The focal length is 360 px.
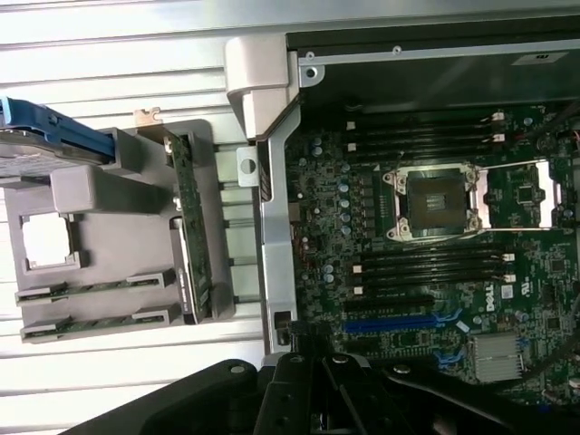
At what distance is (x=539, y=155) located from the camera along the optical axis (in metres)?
0.356

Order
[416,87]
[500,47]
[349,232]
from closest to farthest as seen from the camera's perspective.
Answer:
[500,47] < [416,87] < [349,232]

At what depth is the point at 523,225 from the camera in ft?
1.173

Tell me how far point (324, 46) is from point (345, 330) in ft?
0.851

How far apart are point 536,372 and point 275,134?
14.03 inches

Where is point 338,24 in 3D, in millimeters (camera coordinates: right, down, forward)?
(51, -205, 367)

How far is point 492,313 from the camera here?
359 mm

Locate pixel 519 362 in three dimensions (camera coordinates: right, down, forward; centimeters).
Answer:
(23.2, 14.1, 35.4)

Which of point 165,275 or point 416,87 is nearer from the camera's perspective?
point 416,87

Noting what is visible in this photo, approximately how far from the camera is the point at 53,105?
0.369m

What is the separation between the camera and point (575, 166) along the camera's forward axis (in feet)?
1.177

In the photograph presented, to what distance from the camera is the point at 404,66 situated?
0.732ft

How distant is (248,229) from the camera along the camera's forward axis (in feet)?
1.222

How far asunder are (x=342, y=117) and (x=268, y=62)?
16.0cm

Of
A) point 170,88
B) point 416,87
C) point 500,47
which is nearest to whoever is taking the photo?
point 500,47

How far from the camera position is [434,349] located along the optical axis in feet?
1.180

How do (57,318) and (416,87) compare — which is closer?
(416,87)

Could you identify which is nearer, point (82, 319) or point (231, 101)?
point (231, 101)

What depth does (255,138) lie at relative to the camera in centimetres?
21.5

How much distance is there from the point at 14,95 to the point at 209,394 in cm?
42.5

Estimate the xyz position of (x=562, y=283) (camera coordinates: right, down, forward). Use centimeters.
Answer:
(27.8, 6.2, 35.9)

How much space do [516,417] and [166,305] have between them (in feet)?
1.090

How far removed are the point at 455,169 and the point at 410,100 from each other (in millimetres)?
85
